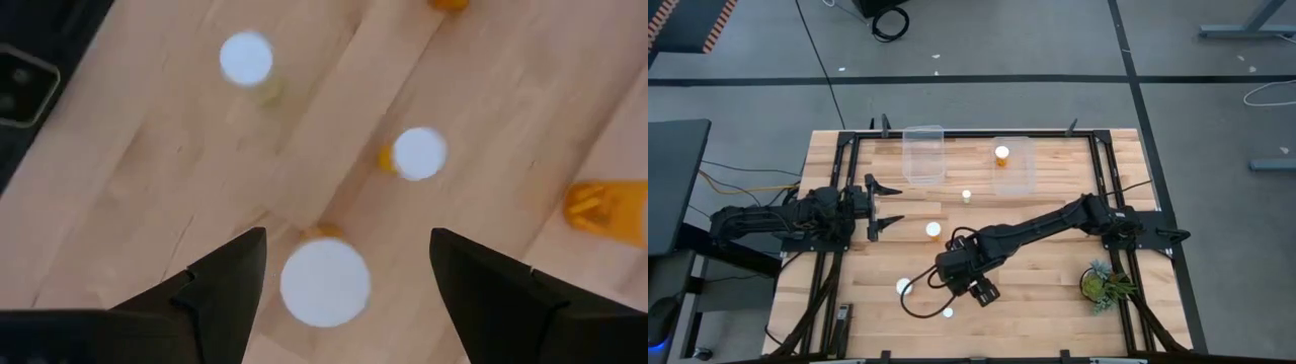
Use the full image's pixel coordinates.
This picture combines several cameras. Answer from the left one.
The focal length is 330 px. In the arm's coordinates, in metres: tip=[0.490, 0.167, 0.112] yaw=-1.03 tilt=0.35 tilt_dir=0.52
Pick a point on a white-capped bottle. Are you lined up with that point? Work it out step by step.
White-capped bottle: at (324, 281)
Where the gripper would land: (336, 210)
Error right in the image ≈ -0.009 m
Error up in the image ≈ -0.029 m
Image right, in the arm's axes = (cos(yaw), sin(yaw)) = (cos(-1.03), sin(-1.03)) = (0.515, -0.857)
Image up, in the arm's axes = (-sin(yaw), cos(yaw)) = (0.857, 0.515)
Move = error right · image right + error up · image up = -0.009 · (0.515, -0.857) + (-0.029) · (0.857, 0.515) = (-0.029, -0.007) m
Goal = tip + move = (0.490, 0.167) + (-0.029, -0.007) = (0.461, 0.160) m
Distance to move = √((-0.029)² + (-0.007)²) = 0.030 m
Lined up (within 0.02 m)? 0.030 ≥ 0.02, so no
